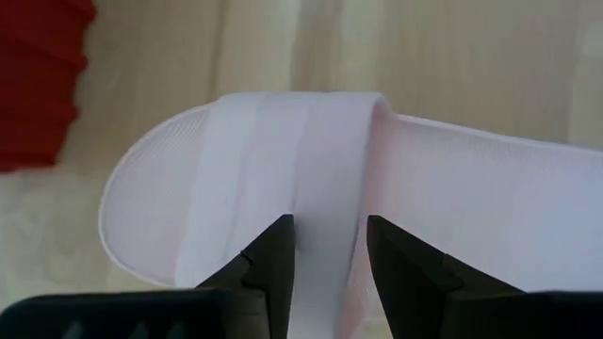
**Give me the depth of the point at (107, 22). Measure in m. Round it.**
0.19 m

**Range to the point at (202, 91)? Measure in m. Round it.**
0.18 m

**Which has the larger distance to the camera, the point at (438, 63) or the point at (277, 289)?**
the point at (438, 63)

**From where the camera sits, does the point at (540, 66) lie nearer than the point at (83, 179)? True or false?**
true

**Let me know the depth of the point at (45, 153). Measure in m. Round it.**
0.18 m

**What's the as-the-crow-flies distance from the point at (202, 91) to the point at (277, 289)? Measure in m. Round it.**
0.14 m

